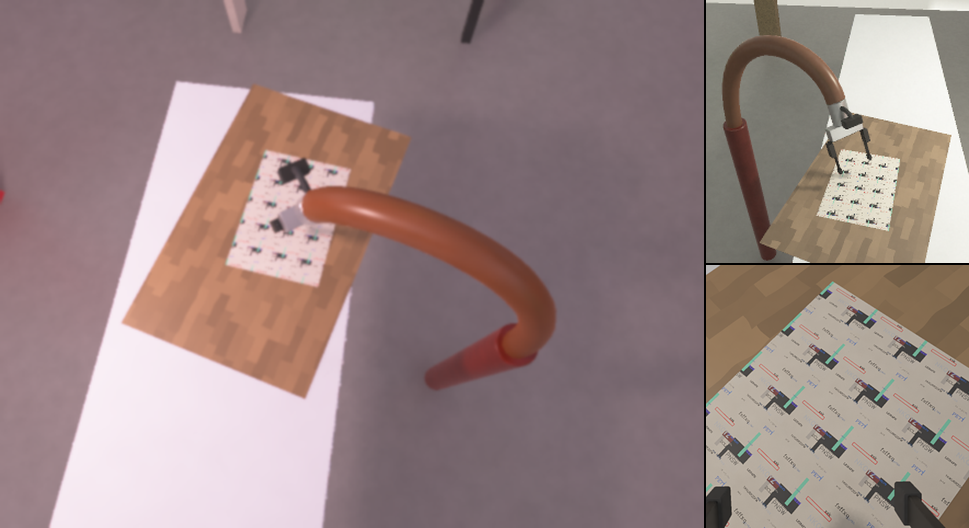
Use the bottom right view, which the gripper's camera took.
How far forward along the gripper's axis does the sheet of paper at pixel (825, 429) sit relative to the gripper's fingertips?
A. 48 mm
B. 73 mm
B.
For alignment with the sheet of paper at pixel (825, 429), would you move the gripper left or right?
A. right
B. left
A.
